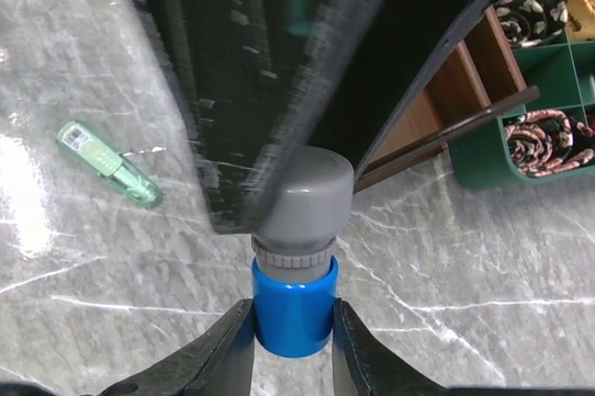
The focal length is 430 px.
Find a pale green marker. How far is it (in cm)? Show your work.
Location: (76, 137)
Opposite edges: (101, 177), (119, 154)
Size in the image = sqrt((119 - 101)^2 + (177 - 154)^2) = 29 px
True size: about 2.3 cm
Depth = focal length * true size / size in the image = 430 * 2.3 / 29 = 34.1 cm
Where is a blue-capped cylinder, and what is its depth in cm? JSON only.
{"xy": [295, 267], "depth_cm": 12.4}
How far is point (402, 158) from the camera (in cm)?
30.9
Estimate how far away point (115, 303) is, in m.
0.34
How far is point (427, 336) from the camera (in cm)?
42.1
